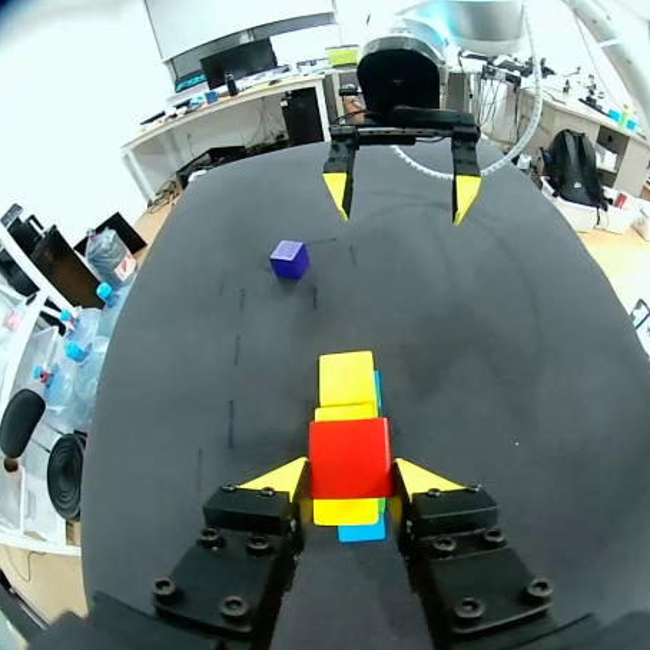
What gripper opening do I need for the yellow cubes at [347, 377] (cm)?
Around 3.0 cm, I'd say.
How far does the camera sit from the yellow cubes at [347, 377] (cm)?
Depth: 16.5 cm.
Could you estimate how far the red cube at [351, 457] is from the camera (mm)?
About 107 mm from the camera.
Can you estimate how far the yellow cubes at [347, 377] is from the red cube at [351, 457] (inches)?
My estimate is 2.5 in.
